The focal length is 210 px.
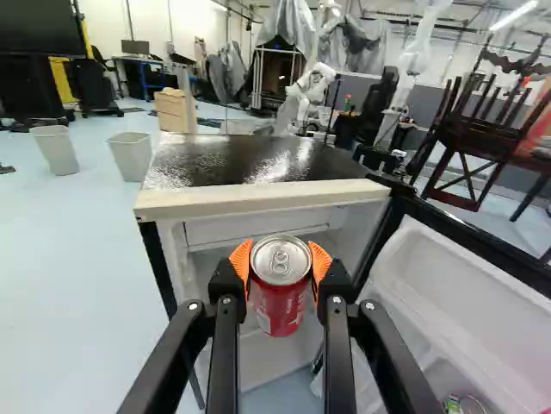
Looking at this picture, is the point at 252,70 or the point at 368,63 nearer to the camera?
the point at 368,63

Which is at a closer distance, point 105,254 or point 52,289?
point 52,289

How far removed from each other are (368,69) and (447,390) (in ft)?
15.477

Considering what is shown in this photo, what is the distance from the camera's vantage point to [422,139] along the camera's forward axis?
2.936m

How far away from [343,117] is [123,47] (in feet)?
19.206

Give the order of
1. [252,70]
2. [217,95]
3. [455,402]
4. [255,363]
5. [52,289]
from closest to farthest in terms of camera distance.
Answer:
[455,402] → [255,363] → [52,289] → [252,70] → [217,95]

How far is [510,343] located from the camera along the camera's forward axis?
0.285m

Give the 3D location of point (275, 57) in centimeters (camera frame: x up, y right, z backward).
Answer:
(348.2, -19.9, -447.9)

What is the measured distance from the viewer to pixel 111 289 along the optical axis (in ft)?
3.325

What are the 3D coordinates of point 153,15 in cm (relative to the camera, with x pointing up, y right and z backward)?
(510.4, -333.2, -506.1)

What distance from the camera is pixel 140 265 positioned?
1.157 m

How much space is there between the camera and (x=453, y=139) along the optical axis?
1.640 meters

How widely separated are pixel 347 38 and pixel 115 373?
4575 millimetres

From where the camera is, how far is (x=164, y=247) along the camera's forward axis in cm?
30.5

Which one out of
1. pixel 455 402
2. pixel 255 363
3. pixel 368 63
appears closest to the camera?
pixel 455 402

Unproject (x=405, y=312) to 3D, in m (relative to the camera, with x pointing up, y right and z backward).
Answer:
(-0.177, 0.224, -0.375)

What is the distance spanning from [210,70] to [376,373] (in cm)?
821.2

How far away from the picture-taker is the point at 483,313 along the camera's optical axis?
0.310m

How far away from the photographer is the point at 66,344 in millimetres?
785

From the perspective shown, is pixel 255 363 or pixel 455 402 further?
pixel 255 363

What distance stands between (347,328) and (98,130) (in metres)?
4.312

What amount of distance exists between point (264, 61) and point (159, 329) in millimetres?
5474

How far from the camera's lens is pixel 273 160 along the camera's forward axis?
0.468 meters
